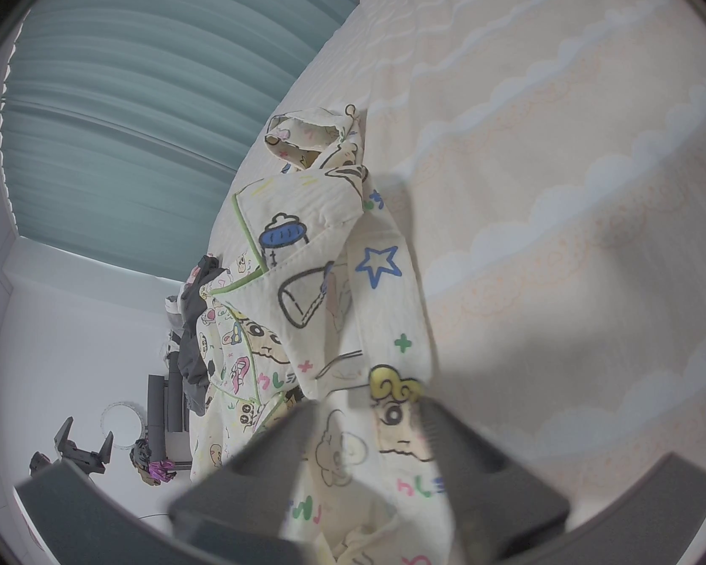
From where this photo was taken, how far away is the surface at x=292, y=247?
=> 0.088 m
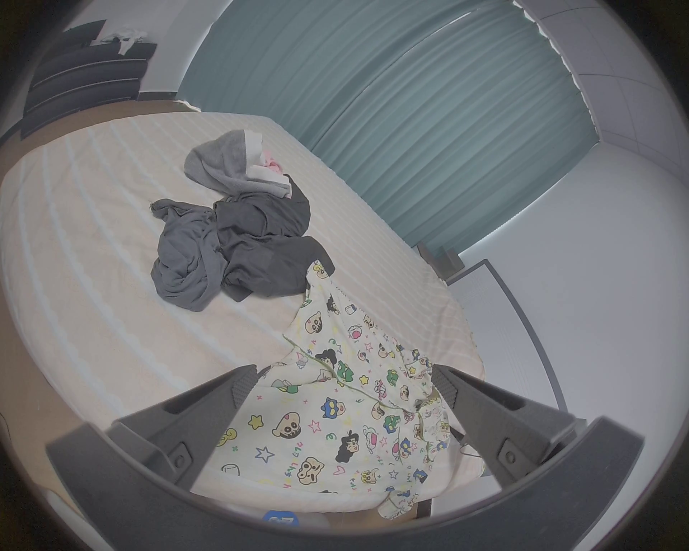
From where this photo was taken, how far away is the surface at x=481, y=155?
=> 1.128 m
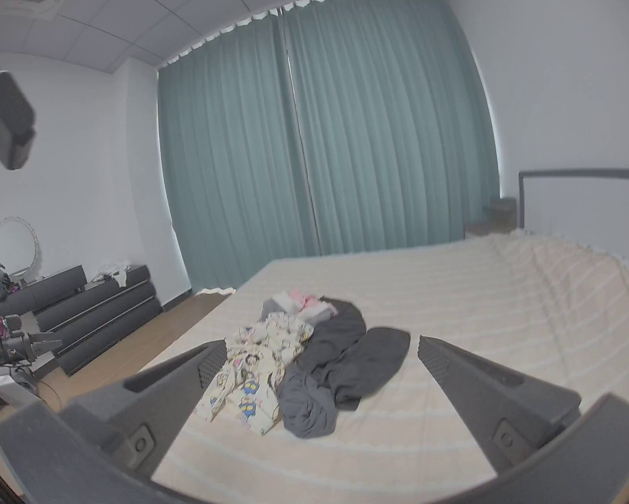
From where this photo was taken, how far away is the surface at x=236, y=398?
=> 0.407 m
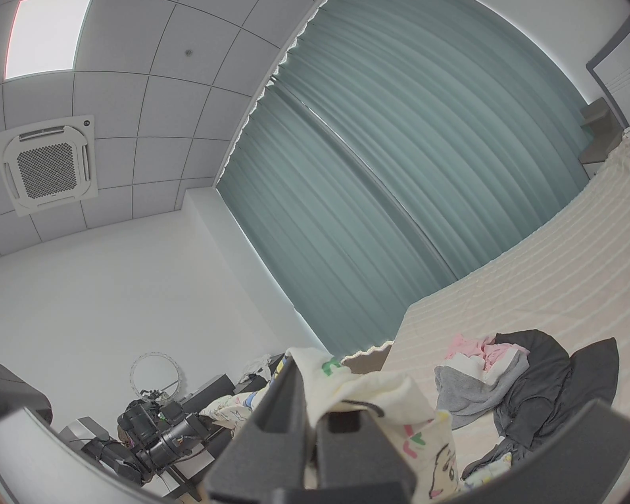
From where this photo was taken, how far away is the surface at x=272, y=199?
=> 2.189 m
